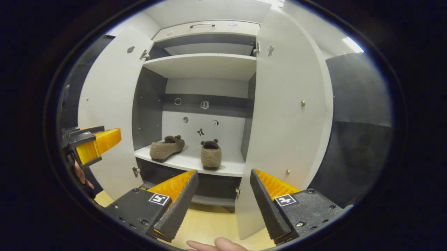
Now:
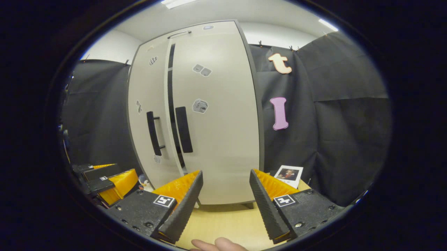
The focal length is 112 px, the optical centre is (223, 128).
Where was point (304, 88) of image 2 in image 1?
hidden
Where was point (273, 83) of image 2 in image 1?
hidden
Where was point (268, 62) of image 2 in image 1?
hidden
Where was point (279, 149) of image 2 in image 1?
hidden
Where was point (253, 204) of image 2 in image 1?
[234, 208]
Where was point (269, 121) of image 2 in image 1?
hidden
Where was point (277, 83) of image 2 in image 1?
hidden
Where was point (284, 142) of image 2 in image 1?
hidden
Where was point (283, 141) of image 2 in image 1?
hidden
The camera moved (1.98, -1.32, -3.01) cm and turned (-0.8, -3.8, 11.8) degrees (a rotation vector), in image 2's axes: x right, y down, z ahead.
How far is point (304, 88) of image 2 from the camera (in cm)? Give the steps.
Same point in image 1: hidden, so can't triangulate
Depth by eye ≈ 87.6 cm
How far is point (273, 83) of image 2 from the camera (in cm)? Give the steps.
Same point in image 1: hidden, so can't triangulate
Depth by eye ≈ 95.6 cm
